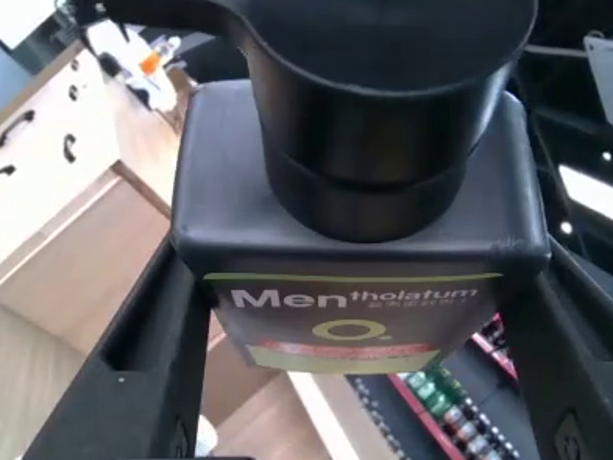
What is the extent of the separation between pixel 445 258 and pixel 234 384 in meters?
0.812

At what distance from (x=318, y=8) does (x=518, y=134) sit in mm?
51

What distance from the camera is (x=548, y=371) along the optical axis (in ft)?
0.291

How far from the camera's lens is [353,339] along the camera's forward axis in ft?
0.394

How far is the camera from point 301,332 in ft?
0.387

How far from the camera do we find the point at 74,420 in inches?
2.78

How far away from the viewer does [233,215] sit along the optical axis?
0.085 m

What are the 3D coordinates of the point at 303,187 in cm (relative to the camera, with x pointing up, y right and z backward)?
(0.6, -0.1, -7.2)

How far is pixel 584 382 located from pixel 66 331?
2.528 ft

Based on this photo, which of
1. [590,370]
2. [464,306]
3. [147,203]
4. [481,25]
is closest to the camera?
[481,25]

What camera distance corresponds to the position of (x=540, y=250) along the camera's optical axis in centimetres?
8.5

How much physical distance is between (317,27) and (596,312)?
69mm

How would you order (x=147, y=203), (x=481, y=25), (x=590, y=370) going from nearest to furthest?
(x=481, y=25) < (x=590, y=370) < (x=147, y=203)

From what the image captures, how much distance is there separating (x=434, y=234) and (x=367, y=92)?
0.124 ft

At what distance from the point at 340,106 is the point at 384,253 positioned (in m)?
0.034

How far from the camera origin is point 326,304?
0.333ft

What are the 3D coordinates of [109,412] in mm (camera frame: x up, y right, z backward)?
(-26, -28, -71)

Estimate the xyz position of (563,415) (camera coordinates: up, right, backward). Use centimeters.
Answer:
(-3.1, 4.2, -8.2)

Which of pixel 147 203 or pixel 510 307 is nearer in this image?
pixel 510 307

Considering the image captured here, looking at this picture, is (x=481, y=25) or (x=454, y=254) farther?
(x=454, y=254)

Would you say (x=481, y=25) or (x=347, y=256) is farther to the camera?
(x=347, y=256)

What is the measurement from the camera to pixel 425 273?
8.8 centimetres

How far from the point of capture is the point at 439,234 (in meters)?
0.084
